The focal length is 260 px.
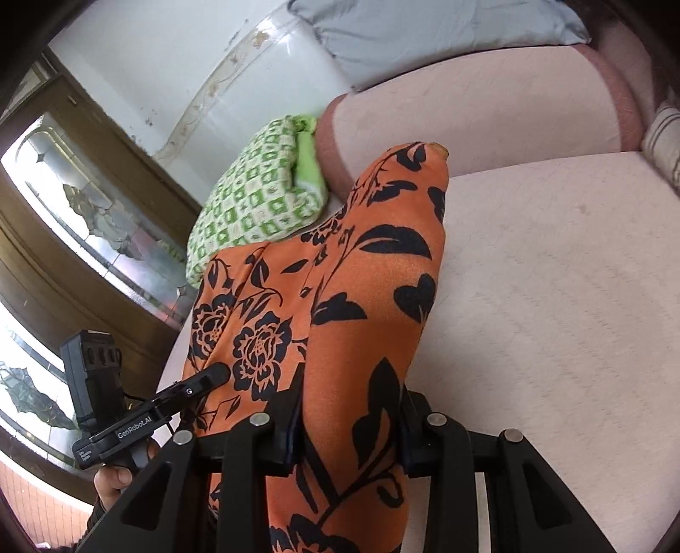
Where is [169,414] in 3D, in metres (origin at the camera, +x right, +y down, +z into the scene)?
(-0.162, 0.111, 0.185)

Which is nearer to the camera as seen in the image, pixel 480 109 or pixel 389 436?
pixel 389 436

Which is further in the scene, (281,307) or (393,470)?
(281,307)

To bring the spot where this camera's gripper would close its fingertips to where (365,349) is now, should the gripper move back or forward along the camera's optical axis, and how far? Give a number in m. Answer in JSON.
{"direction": "back", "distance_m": 0.045}

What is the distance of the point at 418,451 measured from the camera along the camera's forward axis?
69mm

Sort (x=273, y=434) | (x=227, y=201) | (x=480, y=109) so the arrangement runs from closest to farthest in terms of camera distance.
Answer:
(x=273, y=434)
(x=480, y=109)
(x=227, y=201)

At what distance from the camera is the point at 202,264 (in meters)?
0.656

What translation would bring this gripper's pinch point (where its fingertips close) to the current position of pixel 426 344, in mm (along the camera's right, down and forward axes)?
(98, 22, 168)

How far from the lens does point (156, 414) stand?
0.588 ft

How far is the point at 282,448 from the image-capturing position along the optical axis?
72 millimetres

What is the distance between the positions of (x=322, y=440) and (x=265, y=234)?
57.2 cm

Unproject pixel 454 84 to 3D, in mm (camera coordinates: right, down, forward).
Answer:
(210, -398, 337)

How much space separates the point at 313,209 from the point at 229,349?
1.369 feet

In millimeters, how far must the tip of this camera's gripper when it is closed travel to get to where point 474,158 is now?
502

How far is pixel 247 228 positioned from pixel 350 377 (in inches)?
22.83

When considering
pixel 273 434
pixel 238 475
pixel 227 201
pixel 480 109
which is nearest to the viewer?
pixel 238 475

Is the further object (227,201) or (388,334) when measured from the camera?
(227,201)

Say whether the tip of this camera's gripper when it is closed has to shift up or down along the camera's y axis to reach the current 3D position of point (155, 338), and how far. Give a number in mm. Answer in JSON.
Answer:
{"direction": "down", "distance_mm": 144}

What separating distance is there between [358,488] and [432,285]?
0.259 feet

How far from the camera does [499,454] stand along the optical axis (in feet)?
0.206

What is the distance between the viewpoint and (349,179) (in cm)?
57.3

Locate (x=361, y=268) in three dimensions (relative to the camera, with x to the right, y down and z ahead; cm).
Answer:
(0.6, -1.0, 9.4)

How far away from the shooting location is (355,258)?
97 millimetres

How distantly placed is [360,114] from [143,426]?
63.9 centimetres

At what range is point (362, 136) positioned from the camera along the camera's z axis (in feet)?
1.618

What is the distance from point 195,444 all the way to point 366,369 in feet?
0.210

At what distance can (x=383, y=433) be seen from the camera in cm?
7.8
